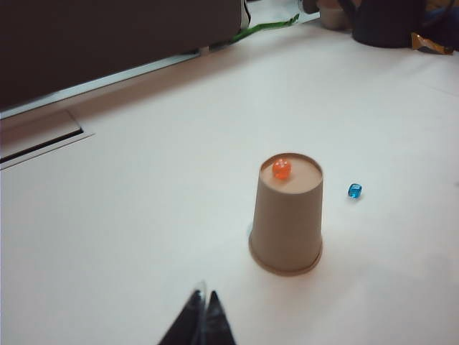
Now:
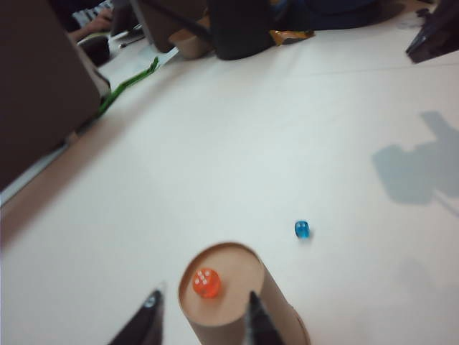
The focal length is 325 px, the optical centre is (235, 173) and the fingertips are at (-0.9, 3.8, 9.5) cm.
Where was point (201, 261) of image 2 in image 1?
[282, 158]
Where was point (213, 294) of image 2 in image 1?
[282, 177]
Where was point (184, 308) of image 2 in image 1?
[261, 175]
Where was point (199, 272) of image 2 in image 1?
[281, 159]
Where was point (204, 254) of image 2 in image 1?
[286, 155]
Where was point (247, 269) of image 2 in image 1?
[310, 175]
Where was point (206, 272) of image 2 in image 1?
[285, 161]
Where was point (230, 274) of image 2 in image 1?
[297, 173]
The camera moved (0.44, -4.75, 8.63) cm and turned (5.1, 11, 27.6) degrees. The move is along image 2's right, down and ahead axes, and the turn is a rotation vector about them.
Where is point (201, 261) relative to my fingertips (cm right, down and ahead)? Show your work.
In image 1: (282, 158)
Lens distortion: small
Without the rotation = (282, 158) rotated by (-5.1, -11, -27.6) degrees = (216, 181)
Disparity in y = 181 - 261 = -80 px
Pixels from centre = 181 - 173 = 8 px
Depth = (focal length * move down - pixels from centre * move ahead) / disparity = (325 * (-4.75) - 8 * 8.63) / (-80) = (-1543.75 - 69.04) / (-80) = -1612.79 / (-80) = 20.2 cm
Right of the camera = (x - centre x) * depth / focal length = (201 - 235) * 20.2 / 325 = -2.1 cm
Down from the camera = (y - centre y) * depth / focal length = (261 - 173) * 20.2 / 325 = 5.5 cm
From the fingertips = (right, down, depth) - fingertips = (-2.1, 5.5, 20.2) - (-0.9, 3.8, 9.5) = (-1.2, 1.7, 10.7) cm
If I closed now, would that point be between the fingertips? no
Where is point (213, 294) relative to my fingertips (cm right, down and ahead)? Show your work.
In image 1: (282, 177)
Lens distortion: small
Without the rotation = (282, 177) rotated by (-5.1, -11, -27.6) degrees = (225, 197)
Disparity in y = 197 - 294 = -97 px
Pixels from centre = 197 - 173 = 24 px
Depth = (focal length * move down - pixels from centre * move ahead) / disparity = (325 * (-4.75) - 24 * 8.63) / (-97) = (-1543.75 - 207.12) / (-97) = -1750.87 / (-97) = 18.1 cm
Right of the camera = (x - centre x) * depth / focal length = (213 - 235) * 18.1 / 325 = -1.2 cm
Down from the camera = (y - centre y) * depth / focal length = (294 - 173) * 18.1 / 325 = 6.7 cm
From the fingertips = (right, down, depth) - fingertips = (-1.2, 6.7, 18.1) - (-0.9, 3.8, 9.5) = (-0.3, 2.9, 8.6) cm
If I closed now, would that point be between the fingertips? no
